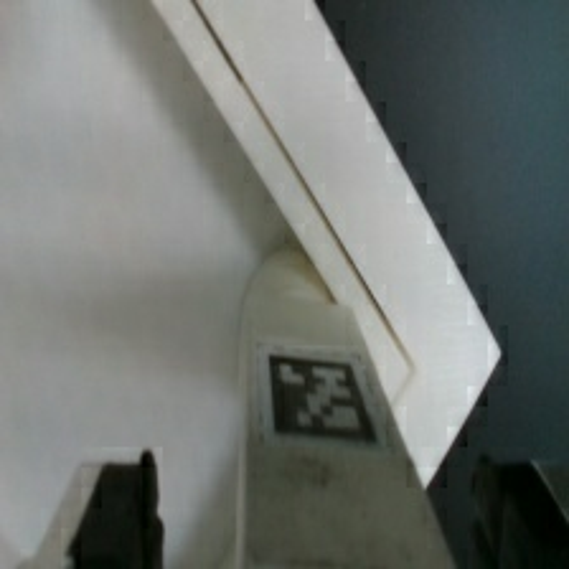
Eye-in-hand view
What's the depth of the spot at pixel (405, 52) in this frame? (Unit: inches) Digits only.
5.4

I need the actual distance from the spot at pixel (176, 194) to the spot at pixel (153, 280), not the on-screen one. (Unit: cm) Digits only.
1.9

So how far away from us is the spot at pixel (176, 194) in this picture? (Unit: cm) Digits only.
13.4

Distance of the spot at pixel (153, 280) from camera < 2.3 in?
No.

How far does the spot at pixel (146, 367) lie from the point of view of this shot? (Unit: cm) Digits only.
14.4

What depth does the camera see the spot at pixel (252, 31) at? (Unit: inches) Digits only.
4.0

